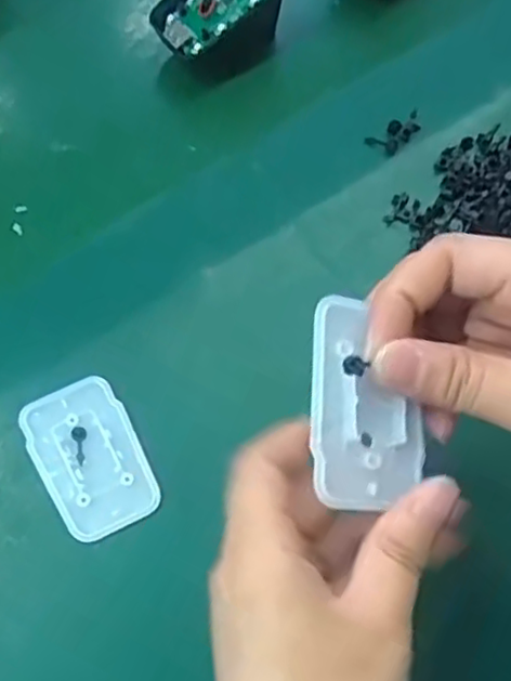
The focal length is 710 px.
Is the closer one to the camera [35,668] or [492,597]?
[35,668]

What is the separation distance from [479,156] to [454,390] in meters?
0.203

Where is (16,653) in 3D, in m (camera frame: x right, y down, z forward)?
(-0.100, 0.130, 0.277)

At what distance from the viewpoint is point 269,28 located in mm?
422

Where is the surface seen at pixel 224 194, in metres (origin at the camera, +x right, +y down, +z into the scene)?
(-0.016, -0.074, 0.375)

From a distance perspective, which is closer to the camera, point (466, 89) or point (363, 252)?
point (363, 252)

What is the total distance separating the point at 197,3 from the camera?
1.320 ft

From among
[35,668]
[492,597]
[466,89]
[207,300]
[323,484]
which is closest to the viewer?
[323,484]

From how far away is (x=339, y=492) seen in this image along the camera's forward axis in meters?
0.219

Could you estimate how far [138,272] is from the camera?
0.362m

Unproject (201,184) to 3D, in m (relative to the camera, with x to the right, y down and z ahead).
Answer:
(-0.028, -0.079, 0.377)

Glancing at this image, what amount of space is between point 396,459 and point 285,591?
0.210ft

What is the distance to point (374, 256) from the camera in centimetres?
36.6

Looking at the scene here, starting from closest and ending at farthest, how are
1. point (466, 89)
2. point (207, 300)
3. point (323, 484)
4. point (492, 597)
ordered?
point (323, 484) → point (492, 597) → point (207, 300) → point (466, 89)

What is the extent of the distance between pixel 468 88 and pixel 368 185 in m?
0.092

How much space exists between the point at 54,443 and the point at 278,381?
0.114 metres

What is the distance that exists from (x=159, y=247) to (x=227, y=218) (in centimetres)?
3.8

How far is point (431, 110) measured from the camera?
0.402 metres

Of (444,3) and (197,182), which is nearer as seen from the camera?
(197,182)

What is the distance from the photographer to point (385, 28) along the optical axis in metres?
0.439

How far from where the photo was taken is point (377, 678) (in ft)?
0.601

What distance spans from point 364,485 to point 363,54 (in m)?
0.293

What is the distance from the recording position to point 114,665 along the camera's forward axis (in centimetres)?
28.4
